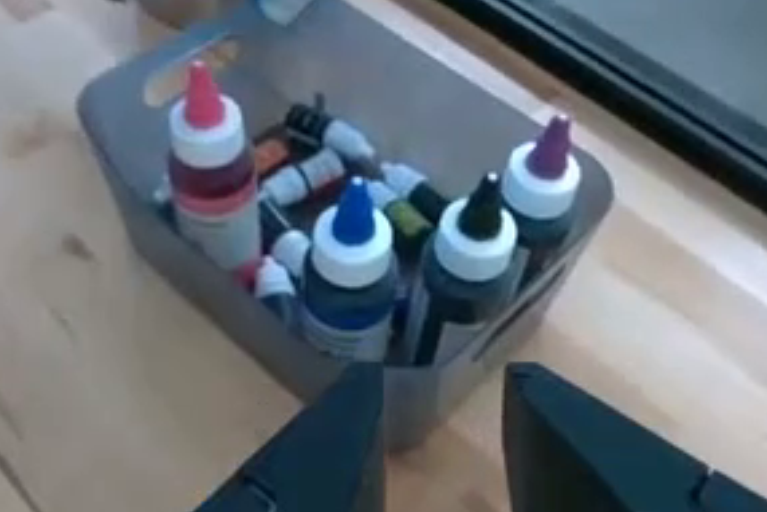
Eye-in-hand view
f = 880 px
How far is the grey plastic box near (433, 121) from where the picture was taken?
(1) 21.2 cm
(2) 40.7 cm
(3) 77.9 cm

(2)

Planning a pinch grasp on the blue-tipped bottle near (344, 301): how wide is it?
(1) 1.9 cm
(2) 3.2 cm

(2)

How far do you reckon the blue-tipped bottle near (344, 301) is from the white cap near (535, 197)?
(1) 8.0 cm
(2) 11.8 cm
(3) 17.3 cm

(1)

Give the depth of the white cap near (535, 197) relative to the camera.
(1) 3.7 cm
(2) 7.6 cm
(3) 15.6 cm
(4) 32.1 cm

(4)

